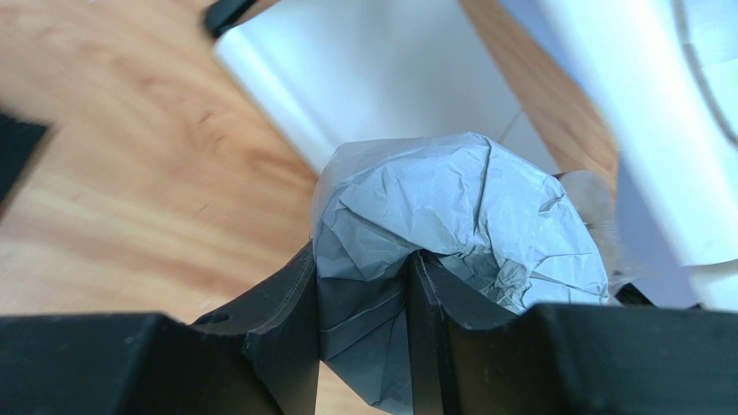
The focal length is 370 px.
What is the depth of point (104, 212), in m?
0.222
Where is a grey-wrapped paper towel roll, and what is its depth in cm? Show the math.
Pixel: (444, 195)
Edge pixels: (320, 310), (554, 179)
Apparent size = √((554 − 320)² + (310 − 179)²) = 268 px
True size ≈ 9.5 cm
Depth = focal length × true size / apparent size = 370 × 9.5 / 268 = 13.1 cm
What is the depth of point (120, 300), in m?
0.221
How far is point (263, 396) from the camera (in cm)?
6.6
